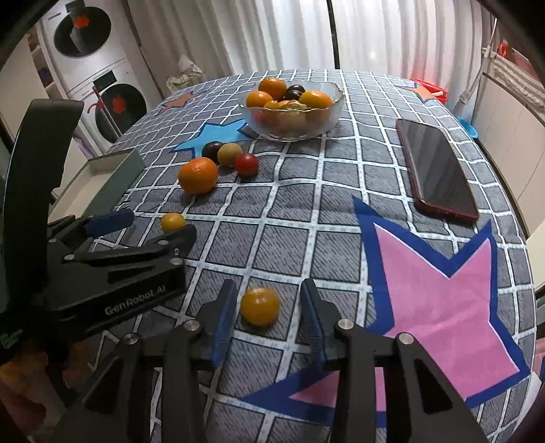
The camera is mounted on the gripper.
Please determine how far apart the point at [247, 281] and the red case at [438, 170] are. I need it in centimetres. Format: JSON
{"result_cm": 21.0}
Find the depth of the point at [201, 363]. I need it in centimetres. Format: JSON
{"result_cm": 6.3}
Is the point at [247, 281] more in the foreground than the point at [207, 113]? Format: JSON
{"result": true}
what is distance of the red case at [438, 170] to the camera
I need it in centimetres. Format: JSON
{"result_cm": 15.3}
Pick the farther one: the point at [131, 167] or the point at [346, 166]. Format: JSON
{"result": "point at [131, 167]"}
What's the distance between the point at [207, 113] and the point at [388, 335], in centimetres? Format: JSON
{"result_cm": 41.1}
